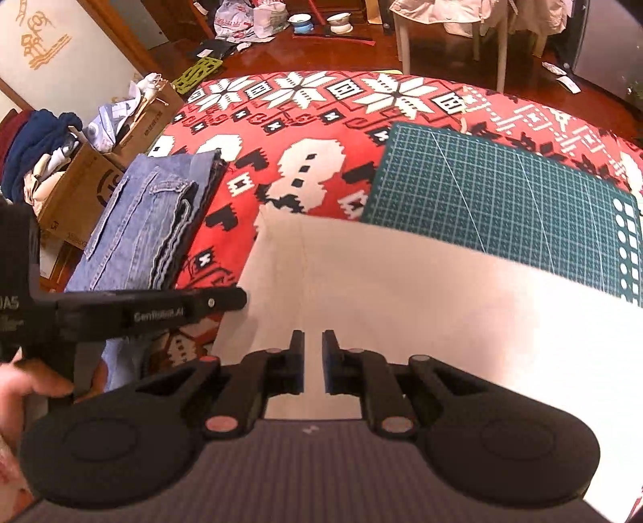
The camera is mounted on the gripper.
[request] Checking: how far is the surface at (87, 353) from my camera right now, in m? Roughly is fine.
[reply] 0.14 m
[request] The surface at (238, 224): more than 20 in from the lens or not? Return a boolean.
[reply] false
